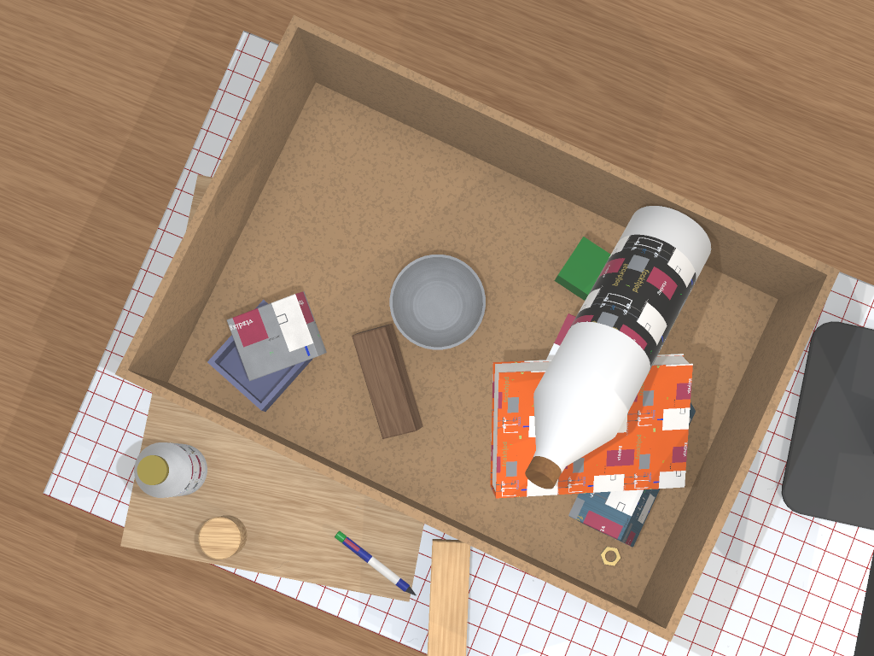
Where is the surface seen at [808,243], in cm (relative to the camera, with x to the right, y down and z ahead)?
(57.5, -13.0, 231.7)

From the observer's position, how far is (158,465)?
1.51 meters

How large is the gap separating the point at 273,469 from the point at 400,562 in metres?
0.18

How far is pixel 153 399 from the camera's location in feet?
5.54

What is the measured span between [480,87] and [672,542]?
3.123ft

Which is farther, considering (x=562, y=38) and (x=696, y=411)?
(x=562, y=38)

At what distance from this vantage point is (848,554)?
1.67m

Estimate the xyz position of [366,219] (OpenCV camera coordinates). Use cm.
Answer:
(-8.0, -12.3, 170.4)

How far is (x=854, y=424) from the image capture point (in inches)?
65.92

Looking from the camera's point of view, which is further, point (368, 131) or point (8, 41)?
point (8, 41)

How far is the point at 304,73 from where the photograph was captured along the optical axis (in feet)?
5.36

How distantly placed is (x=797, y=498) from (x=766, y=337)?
0.18 meters

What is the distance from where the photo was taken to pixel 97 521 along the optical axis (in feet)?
7.48

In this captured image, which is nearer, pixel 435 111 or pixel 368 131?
pixel 435 111

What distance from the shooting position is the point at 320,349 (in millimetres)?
1627

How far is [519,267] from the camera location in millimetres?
1698

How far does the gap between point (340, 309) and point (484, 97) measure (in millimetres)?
751

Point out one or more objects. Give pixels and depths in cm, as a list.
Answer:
- bottle (170, 470): 152.9 cm
